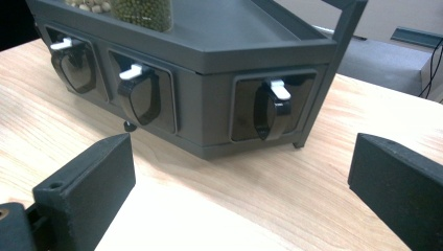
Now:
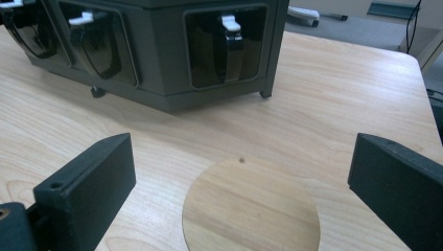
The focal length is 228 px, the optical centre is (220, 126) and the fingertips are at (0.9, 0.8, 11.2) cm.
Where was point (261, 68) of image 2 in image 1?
[300, 124]
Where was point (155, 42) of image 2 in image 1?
[201, 102]
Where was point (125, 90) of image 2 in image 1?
[161, 132]
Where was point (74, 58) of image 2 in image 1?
[113, 95]
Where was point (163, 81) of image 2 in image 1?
[203, 134]
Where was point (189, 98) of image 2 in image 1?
[225, 148]
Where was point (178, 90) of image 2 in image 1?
[215, 142]
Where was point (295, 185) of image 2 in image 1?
out of view
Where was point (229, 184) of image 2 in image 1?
out of view
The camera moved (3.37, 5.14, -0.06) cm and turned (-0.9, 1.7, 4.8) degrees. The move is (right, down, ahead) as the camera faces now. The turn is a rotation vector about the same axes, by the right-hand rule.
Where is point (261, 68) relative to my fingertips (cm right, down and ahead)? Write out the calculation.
Same point in image 1: (300, 124)
Lens distortion: small
Without the rotation = (300, 124) rotated by (0.9, -1.7, -4.8) degrees = (292, 114)
Disparity in y = 114 − 68 = 46 px
Pixels from centre = 114 − 126 = -12 px
Depth = (focal length × move down − pixels from centre × move ahead) / disparity = (228 × 5.14 − (-12) × (-0.06)) / 46 = (1171.92 − 0.72) / 46 = 1171.2 / 46 = 25.5 cm
Right of the camera = (x − centre x) × depth / focal length = (261 − 220) × 25.5 / 228 = 4.6 cm
Down from the camera = (y − centre y) × depth / focal length = (68 − 126) × 25.5 / 228 = -6.5 cm
From the fingertips = (right, down, depth) − fingertips = (4.6, -6.5, 25.5) − (0.9, 0.8, 11.2) = (3.7, -7.3, 14.3) cm
Between the fingers? no
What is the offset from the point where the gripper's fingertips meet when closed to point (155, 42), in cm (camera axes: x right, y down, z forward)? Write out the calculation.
Same point in image 1: (201, 102)
Lens distortion: small
Without the rotation = (201, 102) rotated by (0.9, -1.7, -4.8) degrees = (192, 100)
Disparity in y = 100 − 42 = 58 px
Pixels from centre = 100 − 126 = -26 px
Depth = (focal length × move down − pixels from centre × move ahead) / disparity = (228 × 5.14 − (-26) × (-0.06)) / 58 = (1171.92 − 1.56) / 58 = 1170.36 / 58 = 20.2 cm
Right of the camera = (x − centre x) × depth / focal length = (155 − 220) × 20.2 / 228 = -5.8 cm
Down from the camera = (y − centre y) × depth / focal length = (42 − 126) × 20.2 / 228 = -7.4 cm
From the fingertips = (right, down, depth) − fingertips = (-5.8, -7.4, 20.2) − (0.9, 0.8, 11.2) = (-6.7, -8.2, 9.0) cm
Between the fingers? no
